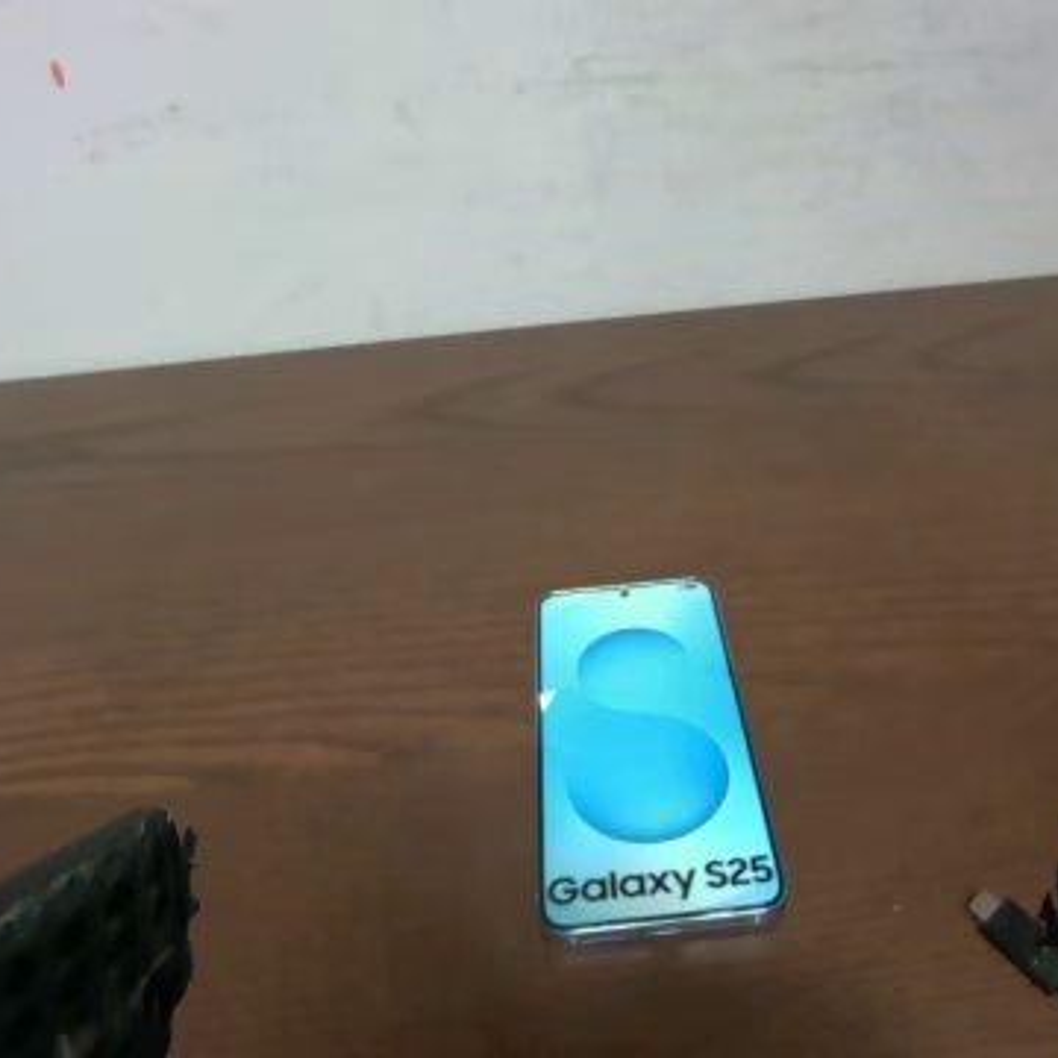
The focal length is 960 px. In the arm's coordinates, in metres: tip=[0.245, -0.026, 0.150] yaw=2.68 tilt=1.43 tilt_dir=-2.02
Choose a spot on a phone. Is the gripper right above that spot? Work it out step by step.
Phone: at (659, 856)
Spot straight below the gripper: below the picture
Offset right in the picture ≈ 0.006 m
Offset up in the picture ≈ 0.114 m
Picture right, in the arm's axes = (cos(yaw), sin(yaw)) = (cos(2.68), sin(2.68)) = (-0.895, 0.445)
Picture up, in the arm's axes = (-sin(yaw), cos(yaw)) = (-0.445, -0.895)
Move = offset right × picture right + offset up × picture up = 0.006 × (-0.895, 0.445) + 0.114 × (-0.445, -0.895) = (-0.056, -0.099) m
Target = tip + move = (0.245, -0.026) + (-0.056, -0.099) = (0.189, -0.125) m
Length of the move = √((-0.056)² + (-0.099)²) = 0.114 m
Lined up (within 0.02 m)? 0.114 ≥ 0.02, so no
